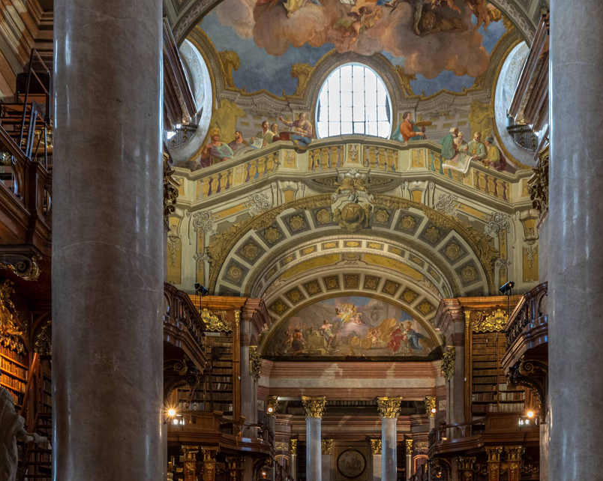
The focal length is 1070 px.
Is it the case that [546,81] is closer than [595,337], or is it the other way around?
[595,337]

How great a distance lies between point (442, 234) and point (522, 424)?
593 centimetres

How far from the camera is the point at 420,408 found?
40704mm

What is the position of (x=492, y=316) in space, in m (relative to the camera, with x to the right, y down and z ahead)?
(4.66, 1.86, 25.88)

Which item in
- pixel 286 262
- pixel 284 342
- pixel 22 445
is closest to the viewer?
pixel 22 445

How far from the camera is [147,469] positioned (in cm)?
557

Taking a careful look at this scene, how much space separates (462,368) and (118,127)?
21.5 meters

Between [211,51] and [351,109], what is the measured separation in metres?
3.88

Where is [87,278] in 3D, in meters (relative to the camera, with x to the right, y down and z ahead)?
(-1.12, 0.20, 5.66)

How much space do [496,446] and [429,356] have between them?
39.0ft

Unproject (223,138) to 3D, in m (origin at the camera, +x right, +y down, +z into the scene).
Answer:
(-1.82, -2.40, 25.43)

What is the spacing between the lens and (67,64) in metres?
5.96

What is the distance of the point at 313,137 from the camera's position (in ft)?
85.8

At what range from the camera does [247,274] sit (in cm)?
2681

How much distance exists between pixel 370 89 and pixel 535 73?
1085cm

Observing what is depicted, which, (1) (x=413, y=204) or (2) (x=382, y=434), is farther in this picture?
(2) (x=382, y=434)

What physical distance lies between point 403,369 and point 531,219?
11.7m

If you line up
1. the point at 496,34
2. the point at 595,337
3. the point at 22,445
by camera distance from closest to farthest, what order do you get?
the point at 595,337 → the point at 22,445 → the point at 496,34

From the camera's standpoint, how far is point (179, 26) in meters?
16.8

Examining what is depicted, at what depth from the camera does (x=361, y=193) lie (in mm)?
25917

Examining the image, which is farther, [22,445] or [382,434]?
[382,434]

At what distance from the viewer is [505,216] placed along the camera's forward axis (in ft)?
82.9

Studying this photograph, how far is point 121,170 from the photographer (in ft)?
19.1
